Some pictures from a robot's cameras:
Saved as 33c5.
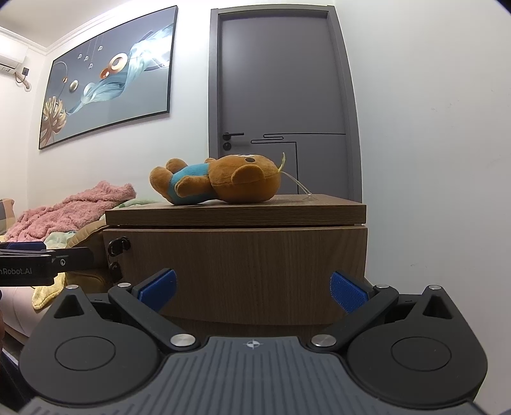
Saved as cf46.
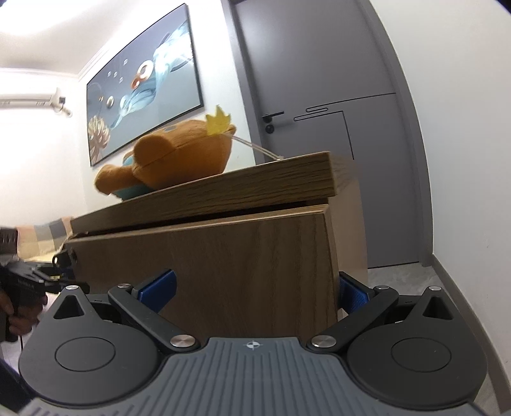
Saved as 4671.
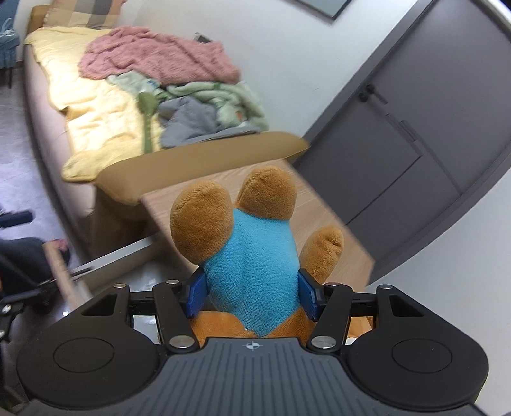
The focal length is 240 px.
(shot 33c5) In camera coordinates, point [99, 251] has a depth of 346 mm.
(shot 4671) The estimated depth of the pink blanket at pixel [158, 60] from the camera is 883 mm.
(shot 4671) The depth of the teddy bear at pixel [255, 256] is 120 mm.
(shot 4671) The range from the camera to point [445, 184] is 1002 mm.
